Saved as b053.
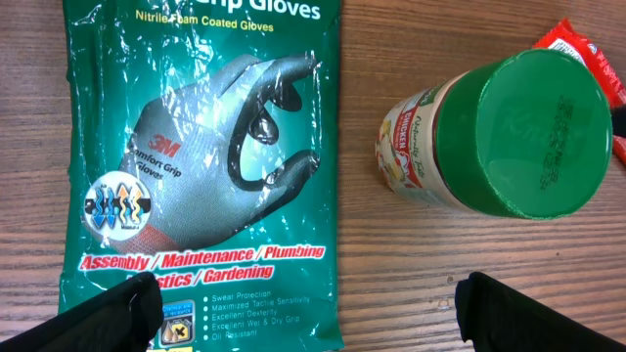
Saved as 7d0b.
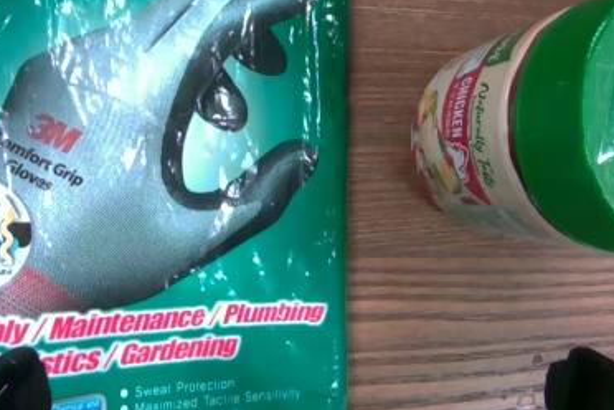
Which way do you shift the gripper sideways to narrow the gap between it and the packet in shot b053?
Left.
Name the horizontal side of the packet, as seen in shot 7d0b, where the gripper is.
Right.
